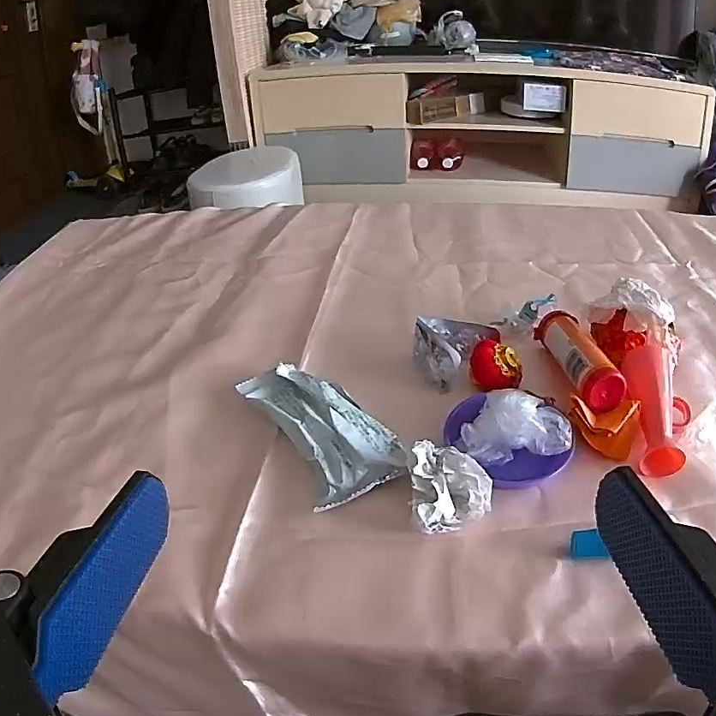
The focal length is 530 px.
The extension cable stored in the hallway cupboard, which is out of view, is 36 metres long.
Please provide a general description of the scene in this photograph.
A surface draped in a shiny pink covering holds a cluster of small items, including crumpled wrappers, plastic bags and brightly coloured plastic objects. Two gripper fingers with textured pads reach in from the lower corners. Behind the surface stand a low cabinet with drawers and open shelves and a white, round stool-like seat.
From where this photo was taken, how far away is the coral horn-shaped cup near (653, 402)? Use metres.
About 0.292 metres.
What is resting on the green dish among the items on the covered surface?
The dish is purple rather than green, and a crumpled clear plastic bag is resting on it.
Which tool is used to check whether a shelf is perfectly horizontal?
A spirit level.
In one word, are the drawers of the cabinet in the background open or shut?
Shut.
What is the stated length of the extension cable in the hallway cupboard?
The extension cable is stated to be 36 metres long.
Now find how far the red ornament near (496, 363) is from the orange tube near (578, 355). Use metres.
About 0.054 metres.
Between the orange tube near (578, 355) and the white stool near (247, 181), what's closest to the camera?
The orange tube.
